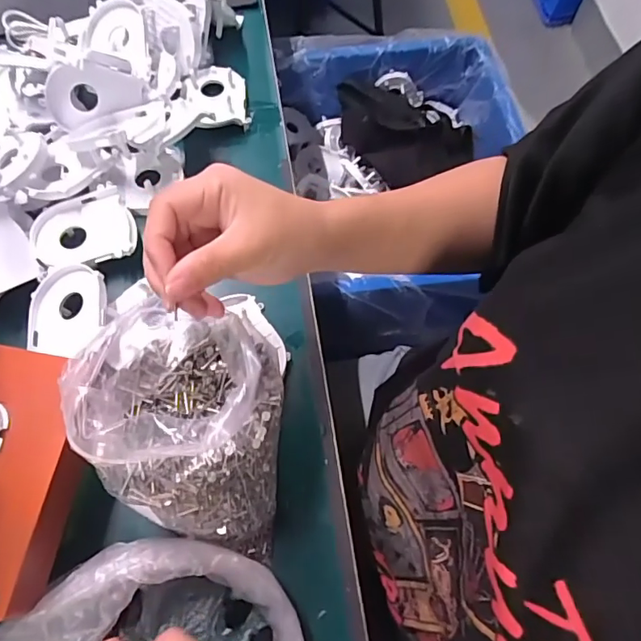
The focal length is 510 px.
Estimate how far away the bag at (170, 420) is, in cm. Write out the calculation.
Endpoints: (155, 294), (155, 523)
True size ≈ 13.8 cm
Size in the image = 523 − 294 = 229 px
Distance = focal length × true size / size in the image = 510 × 13.8 / 229 = 30.7 cm
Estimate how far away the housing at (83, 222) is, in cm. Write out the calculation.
Endpoints: (31, 245), (134, 217)
True size ≈ 9.1 cm
Size in the image = √((134 − 31)² + (245 − 217)²) = 107 px
Distance = focal length × true size / size in the image = 510 × 9.1 / 107 = 43.4 cm
